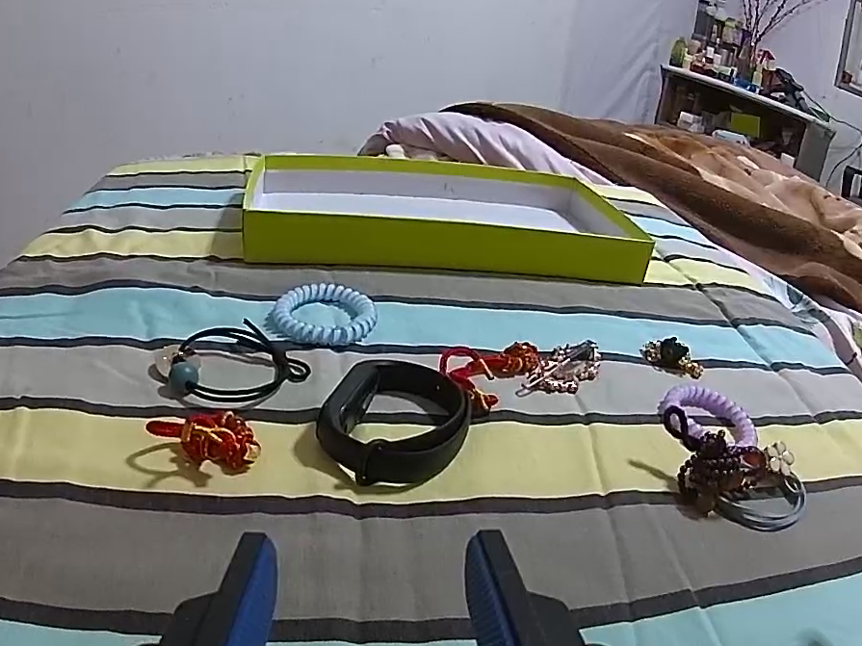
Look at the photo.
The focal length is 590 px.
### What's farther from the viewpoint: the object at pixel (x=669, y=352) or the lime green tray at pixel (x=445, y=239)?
the lime green tray

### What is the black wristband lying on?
a striped cloth

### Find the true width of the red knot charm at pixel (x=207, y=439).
~2 centimeters

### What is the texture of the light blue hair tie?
coiled, like a spiral cord

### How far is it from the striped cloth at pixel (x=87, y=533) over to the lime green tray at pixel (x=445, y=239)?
~27 centimeters

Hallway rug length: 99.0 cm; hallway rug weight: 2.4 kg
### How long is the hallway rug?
99.0 cm

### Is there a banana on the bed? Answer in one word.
No

